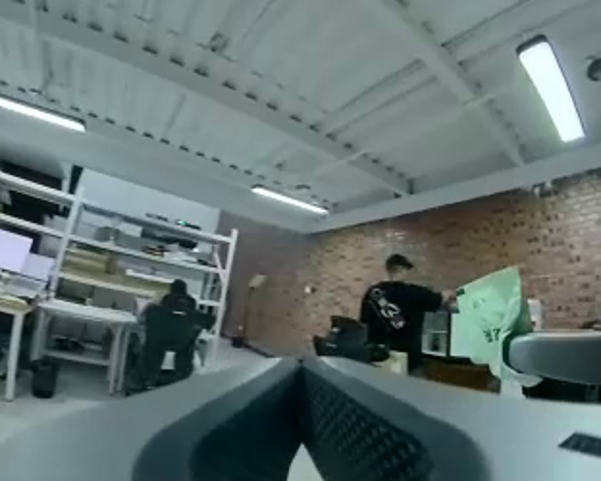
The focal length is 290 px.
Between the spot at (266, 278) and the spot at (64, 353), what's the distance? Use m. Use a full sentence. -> distance from the spot at (266, 278) to the spot at (64, 353) is roughly 5.69 m
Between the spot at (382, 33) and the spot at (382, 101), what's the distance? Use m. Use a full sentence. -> distance from the spot at (382, 33) to the spot at (382, 101) is roughly 1.13 m
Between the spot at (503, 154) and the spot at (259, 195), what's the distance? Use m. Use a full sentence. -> distance from the spot at (503, 154) to the spot at (259, 195) is roughly 5.44 m
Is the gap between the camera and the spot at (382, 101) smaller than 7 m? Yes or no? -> yes
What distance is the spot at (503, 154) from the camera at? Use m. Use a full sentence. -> The camera's distance to the spot at (503, 154) comes out to 4.21 m.
